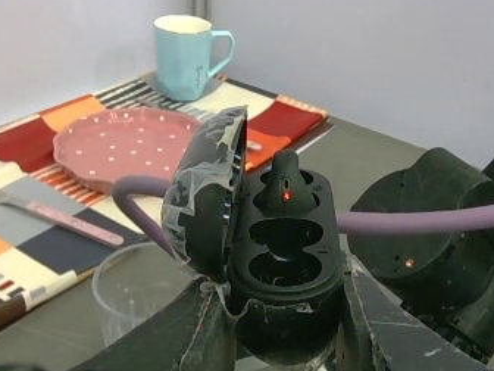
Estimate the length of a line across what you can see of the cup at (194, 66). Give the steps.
Real size ≈ 12.3 cm
Edges: (194, 16), (194, 99)
Apparent size = 99 − 16 = 83 px
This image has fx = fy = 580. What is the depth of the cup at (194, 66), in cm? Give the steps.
Distance from the camera = focal length × real size / apparent size = 580 × 12.3 / 83 = 86.0 cm
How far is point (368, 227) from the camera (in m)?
0.210
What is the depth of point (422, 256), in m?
0.250
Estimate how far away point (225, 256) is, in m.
0.114
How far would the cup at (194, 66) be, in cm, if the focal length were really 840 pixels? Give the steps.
Distance from the camera = focal length × real size / apparent size = 840 × 12.3 / 83 = 124.5 cm
